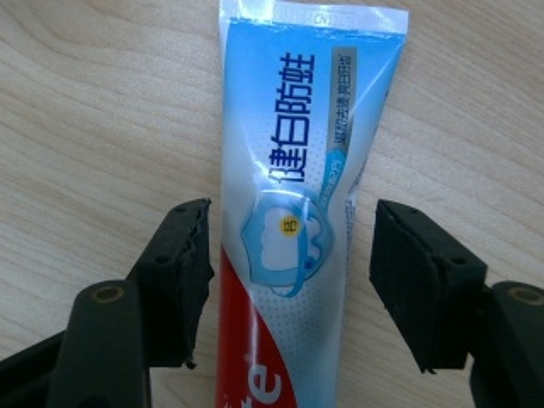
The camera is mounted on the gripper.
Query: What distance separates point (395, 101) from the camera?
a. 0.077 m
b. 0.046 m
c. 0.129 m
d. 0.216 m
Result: c
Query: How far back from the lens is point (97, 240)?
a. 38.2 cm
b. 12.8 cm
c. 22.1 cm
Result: b
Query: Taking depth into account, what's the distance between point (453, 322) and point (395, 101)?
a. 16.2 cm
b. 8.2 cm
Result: b
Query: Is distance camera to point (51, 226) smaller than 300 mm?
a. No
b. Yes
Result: b
